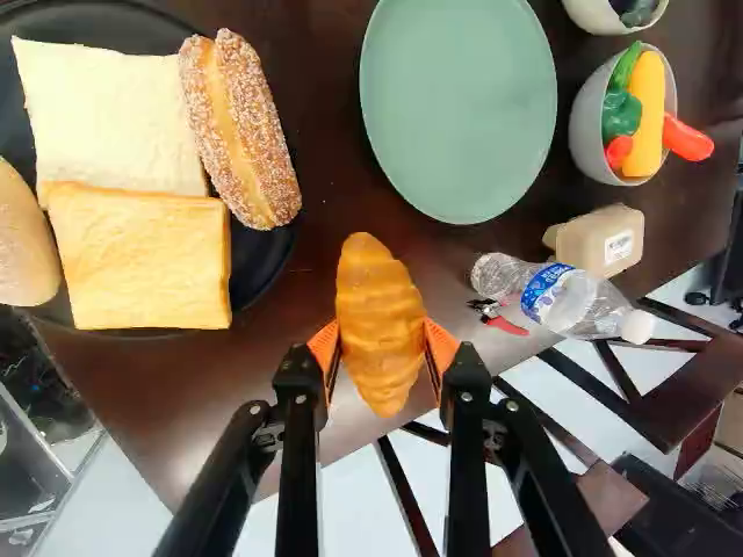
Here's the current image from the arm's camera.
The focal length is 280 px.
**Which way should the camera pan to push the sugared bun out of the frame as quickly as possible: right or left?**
right

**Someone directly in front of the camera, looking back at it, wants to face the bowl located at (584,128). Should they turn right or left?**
left

